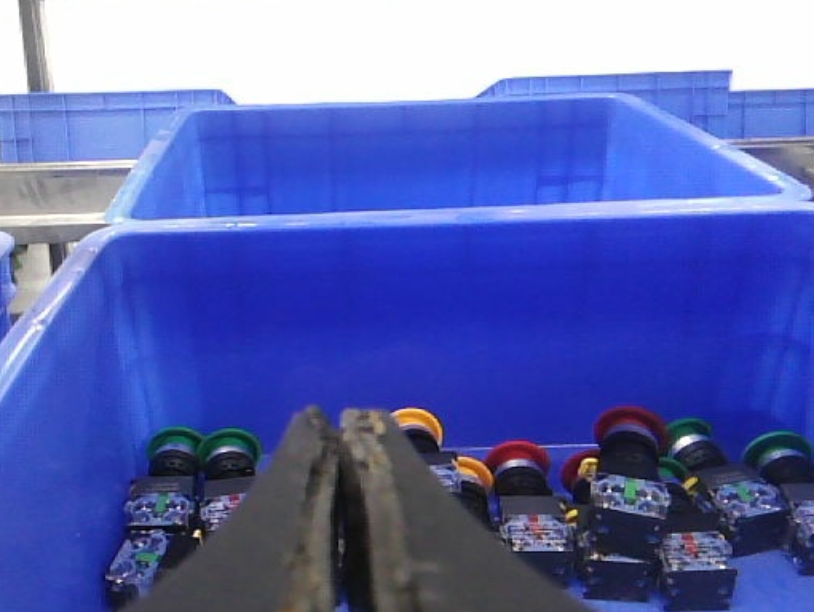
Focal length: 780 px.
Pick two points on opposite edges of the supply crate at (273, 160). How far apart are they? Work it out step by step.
Real span ~ 43.7 cm
Edges: (137, 165), (724, 145)
Span in the image = sqrt((724 - 137)**2 + (165 - 145)**2) = 587 px
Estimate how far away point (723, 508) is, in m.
0.418
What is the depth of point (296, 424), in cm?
11.4
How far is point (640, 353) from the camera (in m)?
0.482
